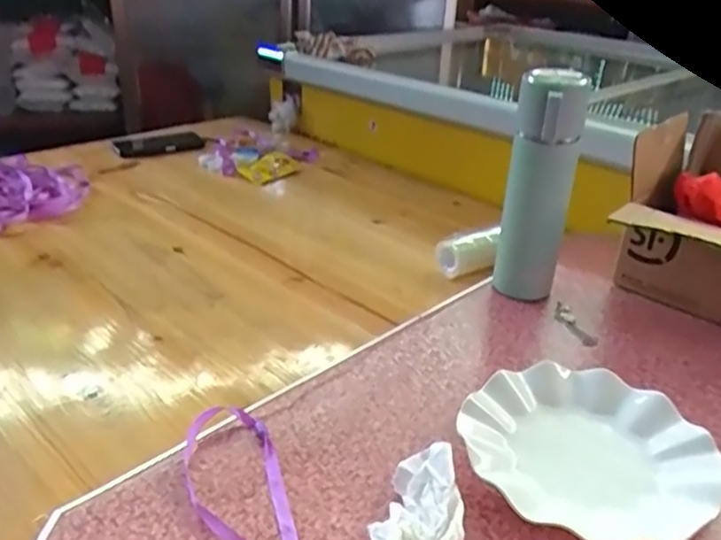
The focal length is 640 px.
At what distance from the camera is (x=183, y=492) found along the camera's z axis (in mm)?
461

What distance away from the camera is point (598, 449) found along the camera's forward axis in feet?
1.624

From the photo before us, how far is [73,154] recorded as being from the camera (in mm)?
1094

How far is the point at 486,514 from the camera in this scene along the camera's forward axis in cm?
44.6

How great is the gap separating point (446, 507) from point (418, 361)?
7.21 inches

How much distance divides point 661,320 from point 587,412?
0.677 ft

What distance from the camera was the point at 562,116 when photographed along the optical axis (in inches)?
23.14

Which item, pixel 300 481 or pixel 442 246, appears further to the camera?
pixel 442 246

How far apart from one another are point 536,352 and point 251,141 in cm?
69.8

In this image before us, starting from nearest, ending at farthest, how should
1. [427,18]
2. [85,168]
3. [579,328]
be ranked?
1. [579,328]
2. [85,168]
3. [427,18]

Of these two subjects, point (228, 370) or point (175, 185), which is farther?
point (175, 185)

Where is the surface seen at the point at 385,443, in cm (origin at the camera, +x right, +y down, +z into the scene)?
(2.0, 13.8, 50.5)

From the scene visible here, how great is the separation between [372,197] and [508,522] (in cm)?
60.7

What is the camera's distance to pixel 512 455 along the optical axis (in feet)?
1.606

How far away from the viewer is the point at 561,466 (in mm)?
482

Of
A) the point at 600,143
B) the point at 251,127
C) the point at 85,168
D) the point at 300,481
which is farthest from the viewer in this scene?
the point at 251,127

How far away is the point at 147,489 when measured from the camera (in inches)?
18.08

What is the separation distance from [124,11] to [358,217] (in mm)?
987

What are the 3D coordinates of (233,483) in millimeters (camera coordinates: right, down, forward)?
(-92, 156, 463)

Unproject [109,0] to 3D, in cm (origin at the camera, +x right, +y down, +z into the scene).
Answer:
(-57.9, -62.2, 146.9)

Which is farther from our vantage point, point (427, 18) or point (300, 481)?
point (427, 18)

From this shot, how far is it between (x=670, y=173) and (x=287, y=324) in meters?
0.472

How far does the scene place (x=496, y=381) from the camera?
1.779 feet
